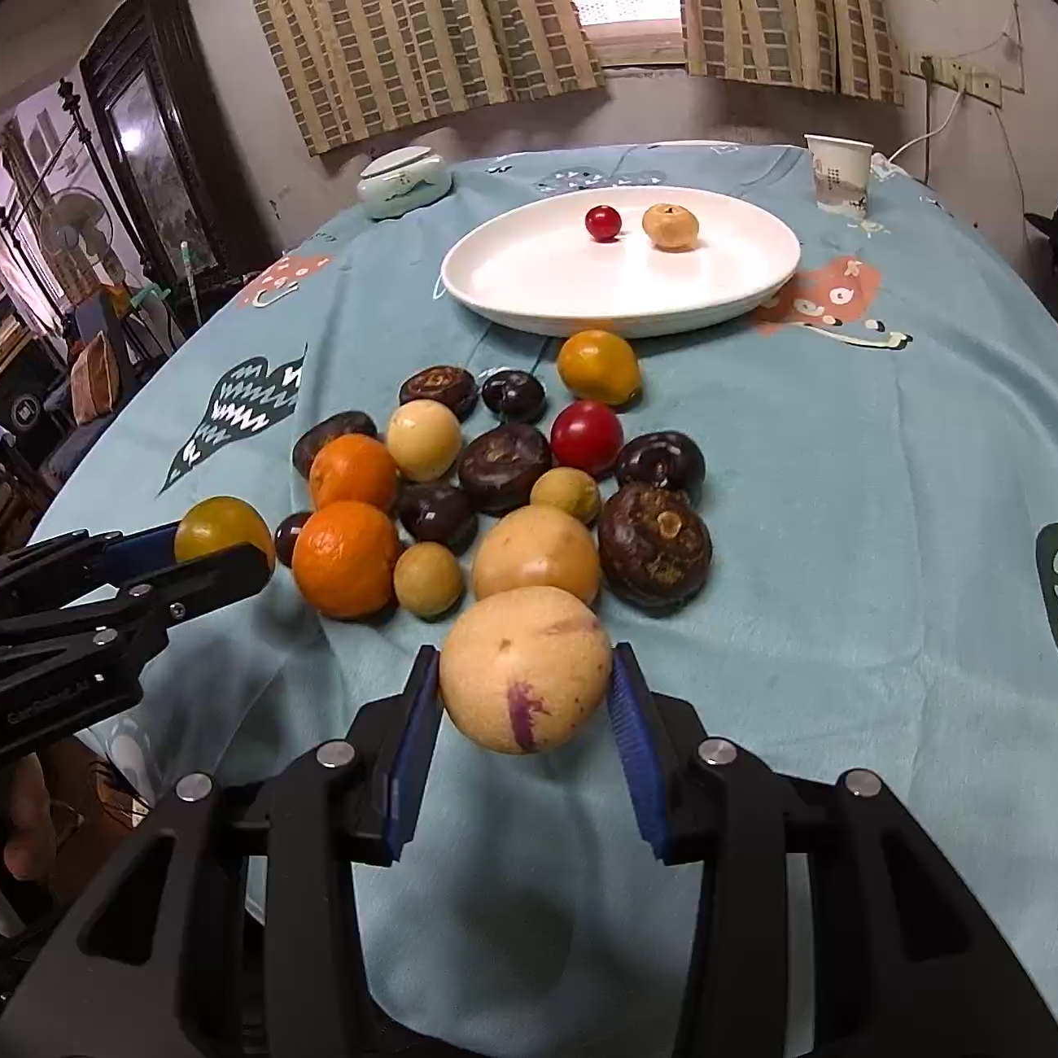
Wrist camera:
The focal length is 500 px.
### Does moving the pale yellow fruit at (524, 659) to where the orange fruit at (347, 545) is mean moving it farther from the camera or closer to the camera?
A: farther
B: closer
A

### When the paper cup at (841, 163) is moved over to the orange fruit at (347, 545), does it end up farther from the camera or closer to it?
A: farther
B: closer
B

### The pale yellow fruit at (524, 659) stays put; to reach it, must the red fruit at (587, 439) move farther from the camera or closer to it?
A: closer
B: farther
A

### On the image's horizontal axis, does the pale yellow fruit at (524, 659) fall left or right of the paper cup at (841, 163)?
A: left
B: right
A

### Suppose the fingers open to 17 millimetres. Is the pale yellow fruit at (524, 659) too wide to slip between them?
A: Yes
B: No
A

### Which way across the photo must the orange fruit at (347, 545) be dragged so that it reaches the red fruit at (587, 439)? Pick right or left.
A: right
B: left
A

